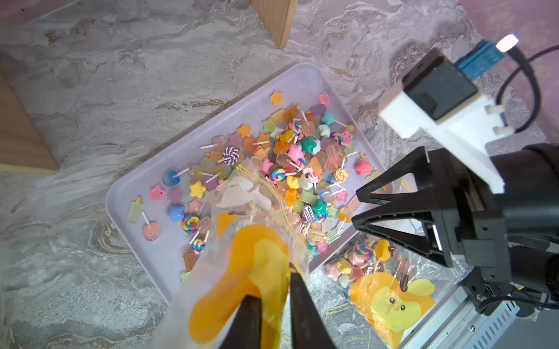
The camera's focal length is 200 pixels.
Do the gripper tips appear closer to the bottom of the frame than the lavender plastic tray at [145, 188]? Yes.
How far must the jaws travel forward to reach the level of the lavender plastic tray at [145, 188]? About 18.2 centimeters.
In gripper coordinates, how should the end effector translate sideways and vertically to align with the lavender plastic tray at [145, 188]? Move 19.1 centimeters left and 6.1 centimeters down.
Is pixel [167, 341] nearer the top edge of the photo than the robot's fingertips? No.
